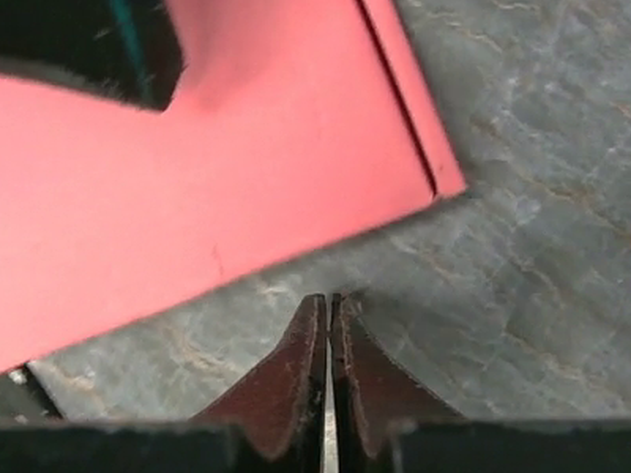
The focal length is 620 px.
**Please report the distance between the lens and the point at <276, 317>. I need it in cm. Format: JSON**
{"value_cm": 16.1}

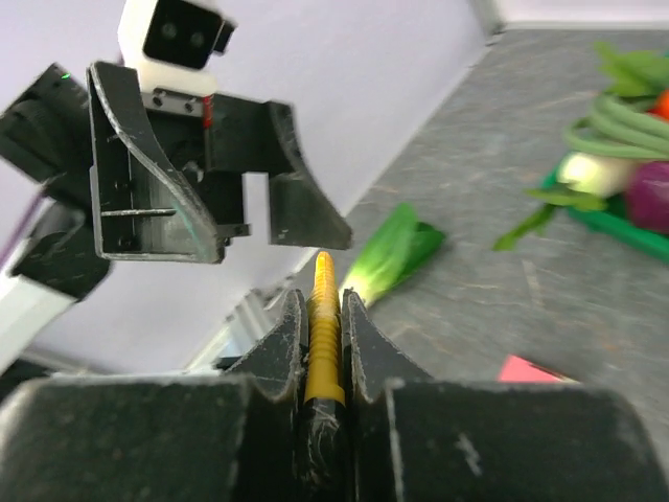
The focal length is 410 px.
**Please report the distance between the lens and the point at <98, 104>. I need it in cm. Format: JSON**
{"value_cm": 20.6}

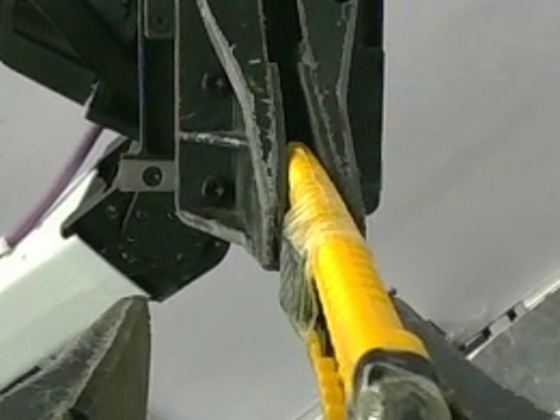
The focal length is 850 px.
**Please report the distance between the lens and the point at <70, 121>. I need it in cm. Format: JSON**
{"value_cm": 72.7}

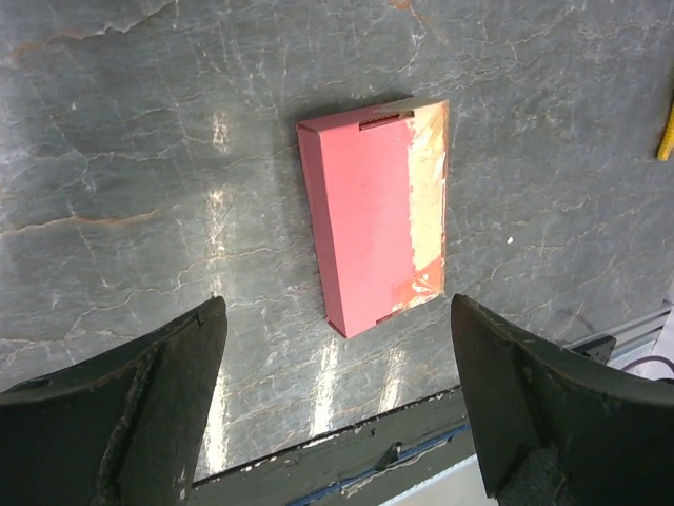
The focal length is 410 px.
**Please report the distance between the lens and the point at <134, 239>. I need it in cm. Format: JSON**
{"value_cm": 19.1}

